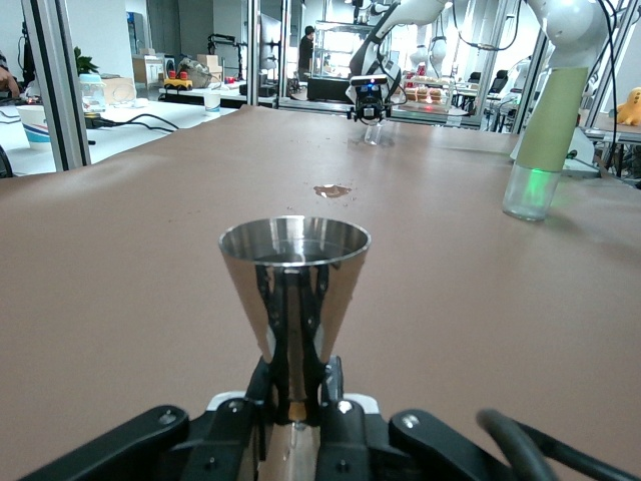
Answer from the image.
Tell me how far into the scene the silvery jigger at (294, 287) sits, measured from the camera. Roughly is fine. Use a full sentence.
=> The distance from the camera to the silvery jigger at (294, 287) is 10 centimetres.
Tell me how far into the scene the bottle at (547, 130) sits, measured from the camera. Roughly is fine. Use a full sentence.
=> The distance from the camera to the bottle at (547, 130) is 59 centimetres.
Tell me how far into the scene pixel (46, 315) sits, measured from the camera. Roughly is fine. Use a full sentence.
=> The distance from the camera to pixel (46, 315) is 32 centimetres.
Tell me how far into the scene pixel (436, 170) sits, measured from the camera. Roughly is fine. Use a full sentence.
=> The distance from the camera to pixel (436, 170) is 92 centimetres.
